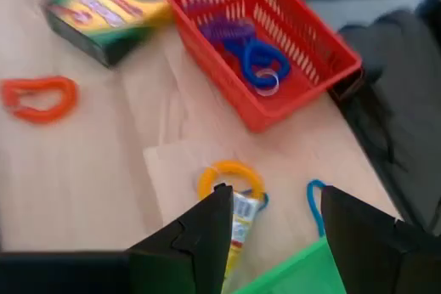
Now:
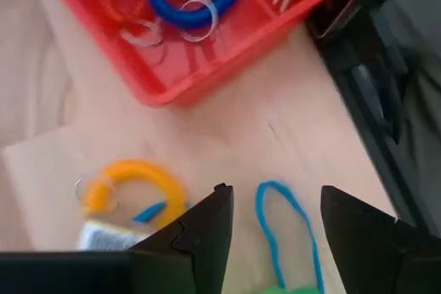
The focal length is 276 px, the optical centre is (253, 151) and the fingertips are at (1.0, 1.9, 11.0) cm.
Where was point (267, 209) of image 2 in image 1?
[313, 200]
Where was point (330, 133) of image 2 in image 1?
[347, 155]
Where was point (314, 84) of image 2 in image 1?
[337, 126]
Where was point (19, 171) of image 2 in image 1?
[154, 164]
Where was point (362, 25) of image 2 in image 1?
[366, 91]
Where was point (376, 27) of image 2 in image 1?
[374, 92]
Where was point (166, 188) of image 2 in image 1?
[251, 180]
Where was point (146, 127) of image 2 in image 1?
[234, 144]
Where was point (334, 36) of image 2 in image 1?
[347, 98]
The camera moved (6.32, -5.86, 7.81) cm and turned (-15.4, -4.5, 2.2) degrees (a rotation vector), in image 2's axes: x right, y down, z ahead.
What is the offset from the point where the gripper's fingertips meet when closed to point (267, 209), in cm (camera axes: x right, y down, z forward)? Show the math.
In image 1: (313, 200)
Lens distortion: small
With the camera's turn undone = (313, 200) rotated by (15.4, 4.5, -2.2) degrees = (336, 123)
Shift in y = 123 - 209 = -86 px
Pixels from centre = 123 - 151 = -28 px
Depth = (focal length * move down - pixels from centre * move ahead) / shift = (276 * (-5.86) - (-28) * 7.81) / (-86) = (-1617.36 - (-218.68)) / (-86) = -1398.68 / (-86) = 16.3 cm
Right of the camera = (x - centre x) * depth / focal length = (267 - 253) * 16.3 / 276 = 0.8 cm
Down from the camera = (y - centre y) * depth / focal length = (209 - 151) * 16.3 / 276 = 3.4 cm
From the fingertips = (right, down, depth) - fingertips = (0.8, 3.4, 16.3) - (1.0, 1.9, 11.0) = (-0.2, 1.5, 5.3) cm
Between the fingers? no
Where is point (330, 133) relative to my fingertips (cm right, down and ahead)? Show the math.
In image 1: (347, 155)
Lens distortion: small
With the camera's turn undone = (347, 155) rotated by (15.4, 4.5, -2.2) degrees = (374, 74)
Shift in y = 74 - 133 = -59 px
Pixels from centre = 74 - 151 = -77 px
Depth = (focal length * move down - pixels from centre * move ahead) / shift = (276 * (-5.86) - (-77) * 7.81) / (-59) = (-1617.36 - (-601.37)) / (-59) = -1015.99 / (-59) = 17.2 cm
Right of the camera = (x - centre x) * depth / focal length = (330 - 253) * 17.2 / 276 = 4.8 cm
Down from the camera = (y - centre y) * depth / focal length = (133 - 151) * 17.2 / 276 = -1.1 cm
From the fingertips = (right, down, depth) - fingertips = (4.8, -1.1, 17.2) - (1.0, 1.9, 11.0) = (3.8, -3.0, 6.2) cm
Between the fingers? no
